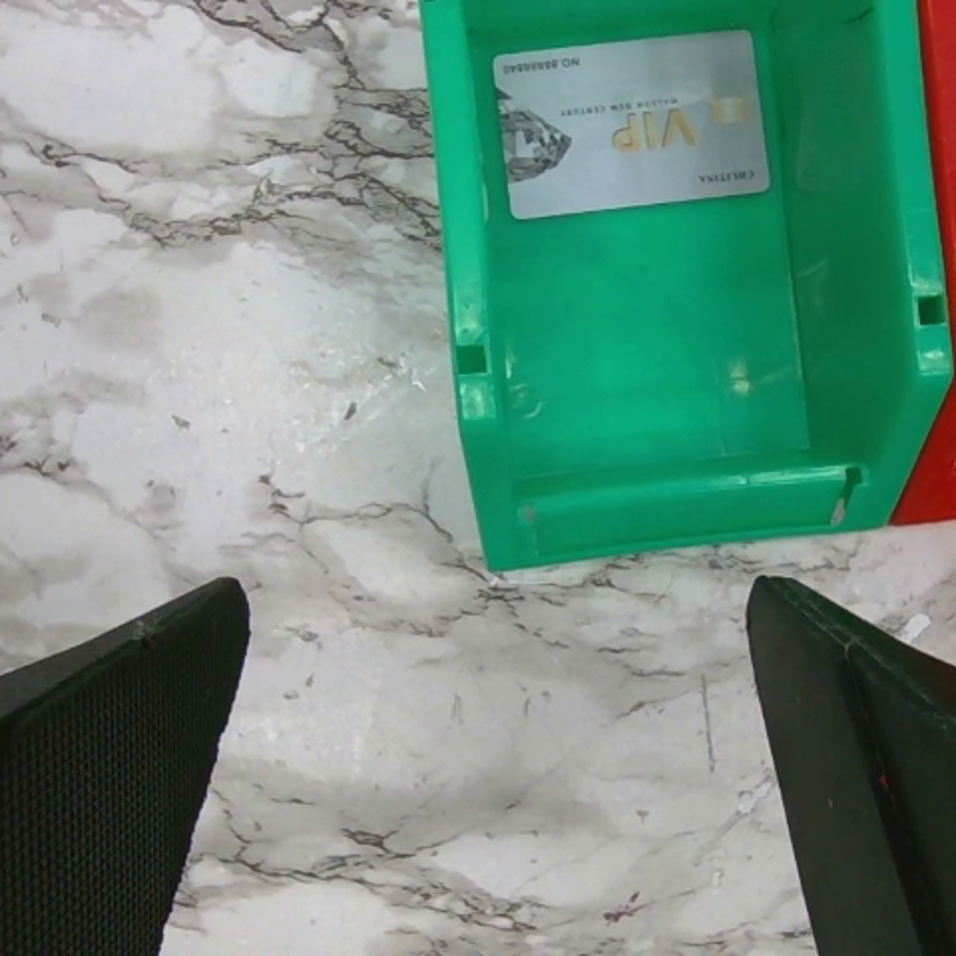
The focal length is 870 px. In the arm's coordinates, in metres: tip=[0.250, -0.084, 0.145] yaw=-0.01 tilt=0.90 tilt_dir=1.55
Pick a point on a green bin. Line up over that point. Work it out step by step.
Green bin: pixel (692, 249)
Going straight down, the gripper lands at: (504, 562)
Offset right in the image ≈ 0.062 m
Offset up in the image ≈ 0.101 m
Image right, in the arm's axes = (cos(yaw), sin(yaw)) = (cos(-0.01), sin(-0.01)) = (1.000, -0.010)
Image up, in the arm's axes = (-sin(yaw), cos(yaw)) = (0.010, 1.000)
Move = offset right · image right + offset up · image up = 0.062 · (1.000, -0.010) + 0.101 · (0.010, 1.000) = (0.063, 0.100) m
Goal = tip + move = (0.250, -0.084) + (0.063, 0.100) = (0.313, 0.016) m
Length of the move = √(0.063² + 0.100²) = 0.118 m
Already lined up (within 0.02 m)? 0.118 ≥ 0.02, so no
